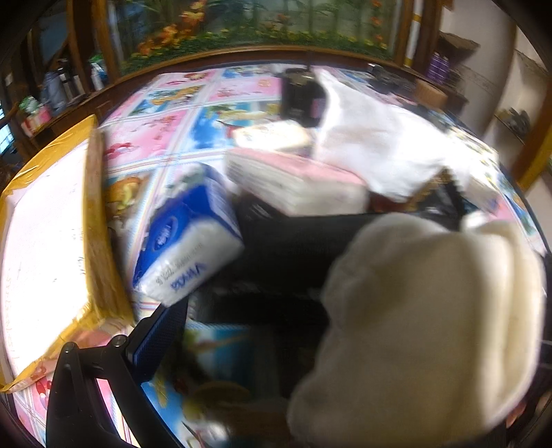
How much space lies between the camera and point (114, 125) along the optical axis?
0.25 m

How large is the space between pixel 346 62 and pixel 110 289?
1.39 m

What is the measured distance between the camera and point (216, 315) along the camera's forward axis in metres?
0.11

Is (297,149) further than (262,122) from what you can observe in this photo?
No

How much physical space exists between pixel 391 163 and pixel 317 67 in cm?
53.4

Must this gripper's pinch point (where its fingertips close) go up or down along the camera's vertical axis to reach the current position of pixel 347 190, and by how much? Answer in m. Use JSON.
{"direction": "up", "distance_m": 0.056}

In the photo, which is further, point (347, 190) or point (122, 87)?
point (122, 87)

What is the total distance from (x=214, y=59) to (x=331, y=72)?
2.772 ft

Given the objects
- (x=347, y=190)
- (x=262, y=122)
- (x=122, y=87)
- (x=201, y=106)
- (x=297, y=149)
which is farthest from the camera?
(x=122, y=87)

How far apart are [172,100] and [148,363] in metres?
0.40

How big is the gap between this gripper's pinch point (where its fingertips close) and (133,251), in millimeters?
106

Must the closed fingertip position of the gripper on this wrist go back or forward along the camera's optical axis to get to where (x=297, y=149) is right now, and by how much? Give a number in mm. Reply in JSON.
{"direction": "forward", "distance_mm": 47}

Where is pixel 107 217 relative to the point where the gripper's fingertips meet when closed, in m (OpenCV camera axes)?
(-0.152, -0.048, 0.017)

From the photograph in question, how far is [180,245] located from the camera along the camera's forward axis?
0.07 meters

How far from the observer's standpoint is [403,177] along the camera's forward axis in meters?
0.09

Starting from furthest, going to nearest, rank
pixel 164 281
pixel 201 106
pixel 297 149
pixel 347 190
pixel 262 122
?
pixel 201 106
pixel 262 122
pixel 297 149
pixel 347 190
pixel 164 281

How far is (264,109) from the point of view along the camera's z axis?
25.1 centimetres

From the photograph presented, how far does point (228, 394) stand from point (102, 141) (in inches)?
13.88

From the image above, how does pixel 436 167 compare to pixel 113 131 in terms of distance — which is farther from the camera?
pixel 113 131

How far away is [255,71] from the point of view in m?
0.39

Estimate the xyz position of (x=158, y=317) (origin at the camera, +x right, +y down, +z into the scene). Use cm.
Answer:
(-5.2, 3.8, 7.8)

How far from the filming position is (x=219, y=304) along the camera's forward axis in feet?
0.35

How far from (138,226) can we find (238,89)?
298 millimetres

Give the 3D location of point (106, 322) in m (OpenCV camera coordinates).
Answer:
(-0.090, 0.048, 0.079)

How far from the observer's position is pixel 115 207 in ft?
0.51

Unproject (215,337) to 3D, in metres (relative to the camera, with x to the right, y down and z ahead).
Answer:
(-0.033, 0.057, 0.102)

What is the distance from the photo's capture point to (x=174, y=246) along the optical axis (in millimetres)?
72
